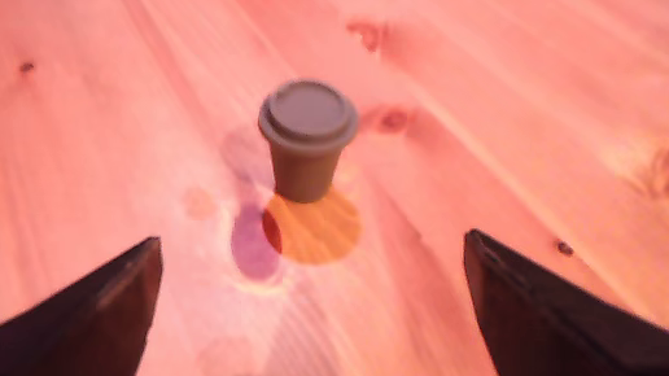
[request] open gripper how much for the small grey-brown tapered coffee capsule located at 309,139?
[reply] I'd say 3.2 cm.
